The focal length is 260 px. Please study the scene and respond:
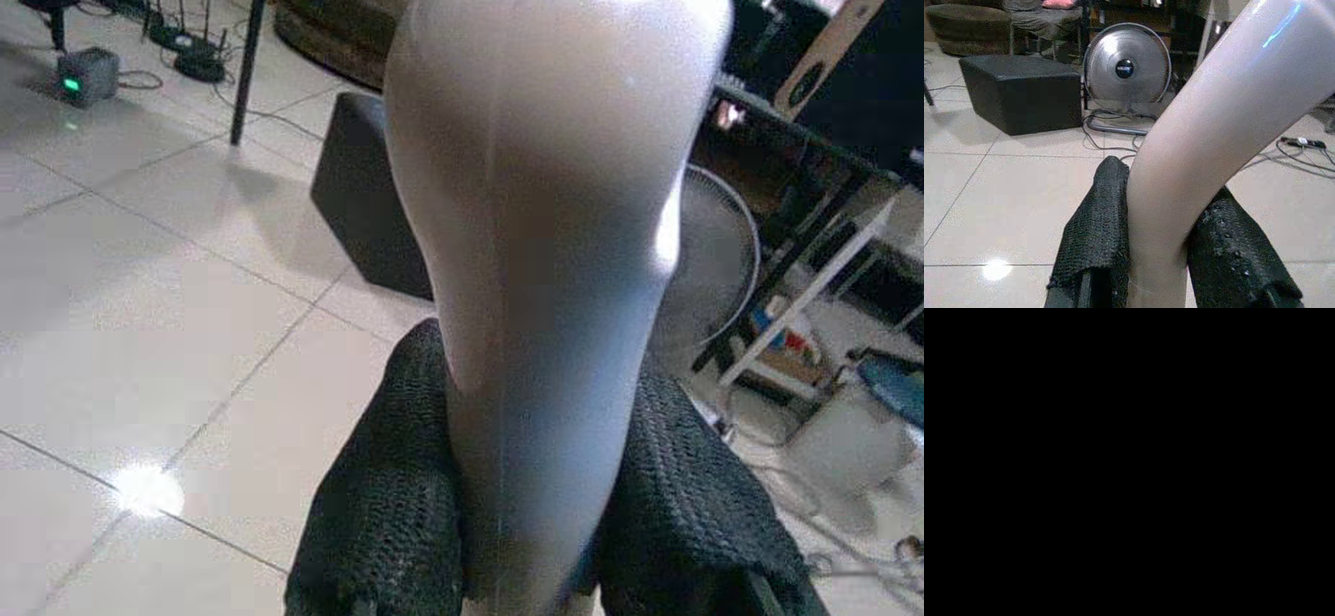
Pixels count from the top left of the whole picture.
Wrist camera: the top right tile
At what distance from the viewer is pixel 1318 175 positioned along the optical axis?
1115mm

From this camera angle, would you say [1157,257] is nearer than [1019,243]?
Yes

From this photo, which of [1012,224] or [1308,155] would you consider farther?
[1308,155]

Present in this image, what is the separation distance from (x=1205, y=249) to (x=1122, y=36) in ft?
4.006

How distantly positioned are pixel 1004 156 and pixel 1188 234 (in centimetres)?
113.1

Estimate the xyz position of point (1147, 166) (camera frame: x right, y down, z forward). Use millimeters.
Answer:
(4, 4, 65)

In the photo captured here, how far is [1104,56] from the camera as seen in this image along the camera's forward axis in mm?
1172

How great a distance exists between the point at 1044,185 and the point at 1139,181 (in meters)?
0.953

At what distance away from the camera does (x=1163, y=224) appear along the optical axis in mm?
66

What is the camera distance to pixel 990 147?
1.108 metres

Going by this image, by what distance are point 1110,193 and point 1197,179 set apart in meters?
0.022

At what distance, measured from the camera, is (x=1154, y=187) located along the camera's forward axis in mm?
64

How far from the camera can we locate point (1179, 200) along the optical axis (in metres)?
0.062

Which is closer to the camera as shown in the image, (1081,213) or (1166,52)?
(1081,213)

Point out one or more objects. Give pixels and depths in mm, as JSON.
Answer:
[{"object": "floor fan", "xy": [1126, 64], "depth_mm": 1162}]

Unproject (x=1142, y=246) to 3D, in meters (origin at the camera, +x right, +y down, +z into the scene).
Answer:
(0.003, 0.026, 0.071)

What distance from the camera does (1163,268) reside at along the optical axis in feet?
0.242

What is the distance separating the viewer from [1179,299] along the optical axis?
87 mm
